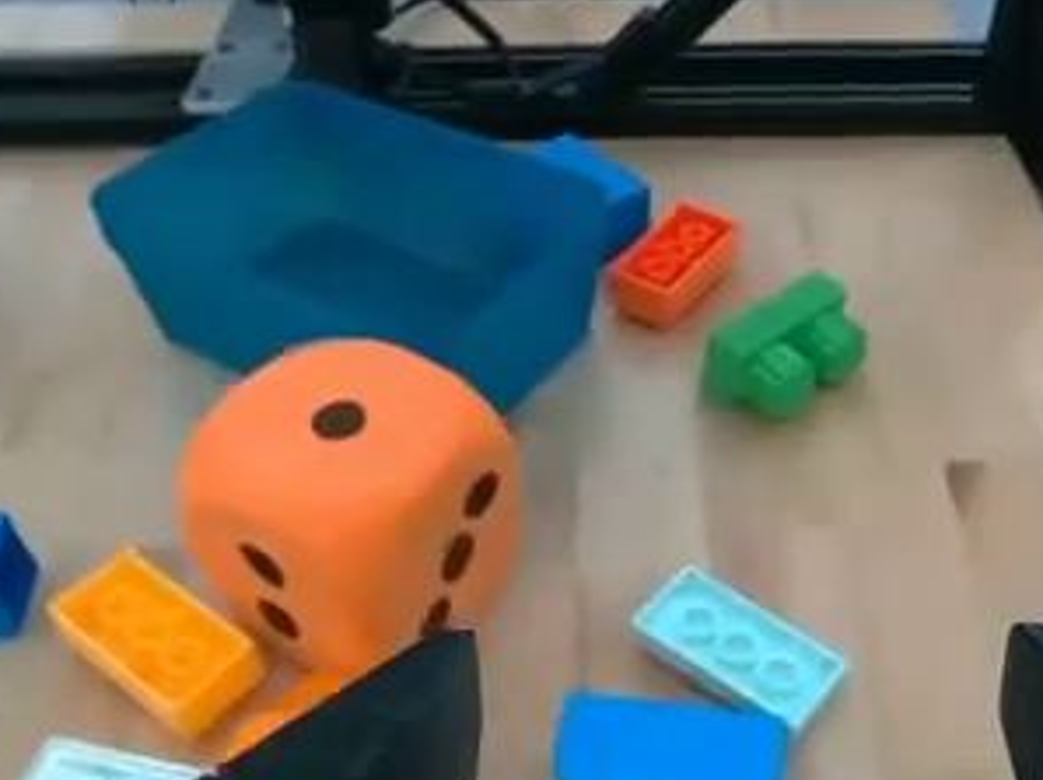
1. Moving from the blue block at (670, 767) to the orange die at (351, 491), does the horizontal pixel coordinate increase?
No
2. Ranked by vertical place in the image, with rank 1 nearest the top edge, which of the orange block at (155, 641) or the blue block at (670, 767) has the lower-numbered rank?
The orange block
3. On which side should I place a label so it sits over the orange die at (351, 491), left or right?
Left
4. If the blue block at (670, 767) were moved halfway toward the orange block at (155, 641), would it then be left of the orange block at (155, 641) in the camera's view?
No
